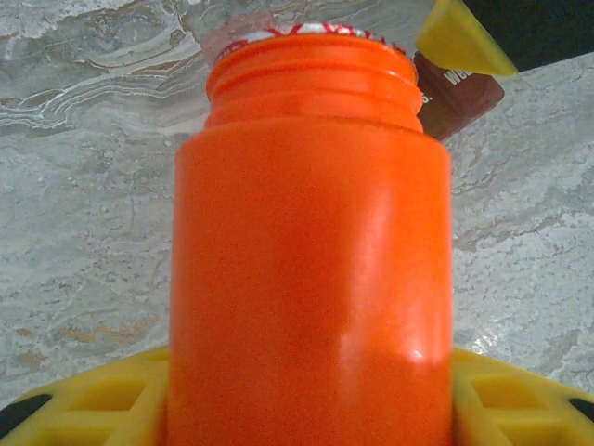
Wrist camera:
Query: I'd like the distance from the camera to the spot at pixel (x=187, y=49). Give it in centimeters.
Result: 17.2
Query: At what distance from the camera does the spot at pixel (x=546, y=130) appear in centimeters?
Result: 18.8
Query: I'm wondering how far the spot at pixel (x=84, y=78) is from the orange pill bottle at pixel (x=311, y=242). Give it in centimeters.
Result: 15.9
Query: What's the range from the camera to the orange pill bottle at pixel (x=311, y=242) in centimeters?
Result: 5.4
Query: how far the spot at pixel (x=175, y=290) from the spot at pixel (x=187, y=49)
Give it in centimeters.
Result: 14.7
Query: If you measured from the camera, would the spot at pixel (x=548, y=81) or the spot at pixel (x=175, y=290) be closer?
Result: spot at pixel (x=175, y=290)
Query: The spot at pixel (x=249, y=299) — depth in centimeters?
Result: 5.5
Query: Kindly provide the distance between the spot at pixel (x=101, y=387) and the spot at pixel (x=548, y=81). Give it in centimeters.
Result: 24.3
